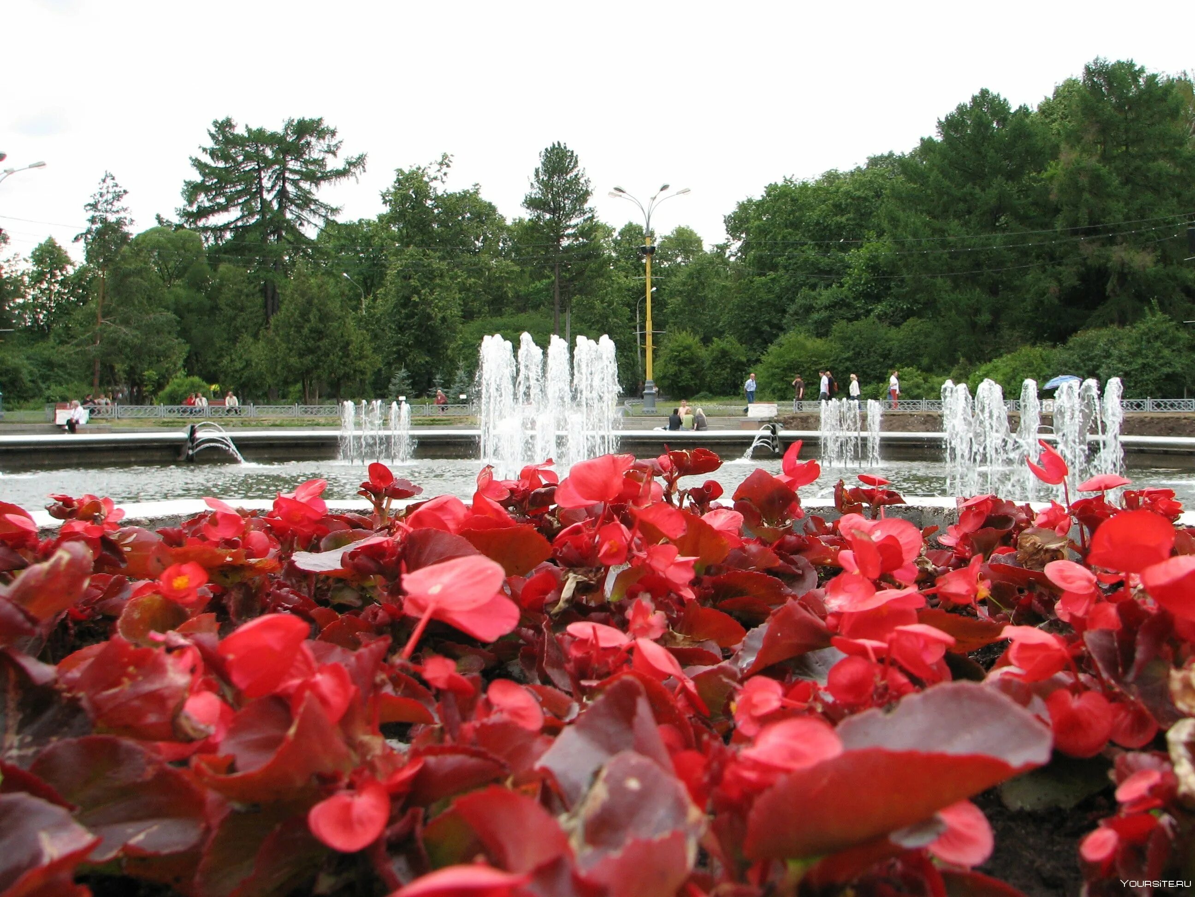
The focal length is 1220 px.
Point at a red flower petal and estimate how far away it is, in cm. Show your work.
Location: (795, 744)
Edge pixels: (740, 755), (839, 738)
Apparent size = sqrt((839 - 740)^2 + (755 - 738)^2) = 100 px
Physical size ≈ 3.0 cm
Depth = focal length * physical size / apparent size = 1220 * 3.0 / 100 = 36.6 cm
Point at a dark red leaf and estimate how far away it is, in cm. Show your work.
Location: (126, 795)
Edge pixels: (43, 751), (201, 837)
Apparent size = sqrt((201 - 43)^2 + (837 - 751)^2) = 180 px
Physical size ≈ 5.4 cm
Depth = focal length * physical size / apparent size = 1220 * 5.4 / 180 = 36.6 cm
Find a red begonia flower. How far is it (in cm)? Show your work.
Location: (460, 598)
Edge pixels: (406, 593), (517, 605)
Apparent size = sqrt((517 - 406)^2 + (605 - 593)^2) = 112 px
Physical size ≈ 3.4 cm
Depth = focal length * physical size / apparent size = 1220 * 3.4 / 112 = 37.0 cm
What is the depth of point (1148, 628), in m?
0.380
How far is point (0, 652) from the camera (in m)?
0.369
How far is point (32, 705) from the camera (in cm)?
37.1
